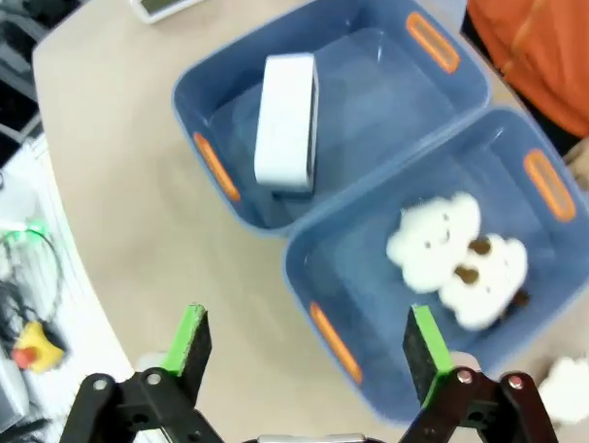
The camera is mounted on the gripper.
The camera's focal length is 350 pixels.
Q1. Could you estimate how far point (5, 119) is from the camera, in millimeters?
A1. approximately 1326mm

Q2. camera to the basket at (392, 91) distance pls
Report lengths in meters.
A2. approximately 0.386m

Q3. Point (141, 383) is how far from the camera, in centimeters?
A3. approximately 8.7cm

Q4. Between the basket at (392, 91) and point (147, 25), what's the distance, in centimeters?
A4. approximately 38.9cm

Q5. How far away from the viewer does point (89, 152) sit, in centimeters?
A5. approximately 43.7cm

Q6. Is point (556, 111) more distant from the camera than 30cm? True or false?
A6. true

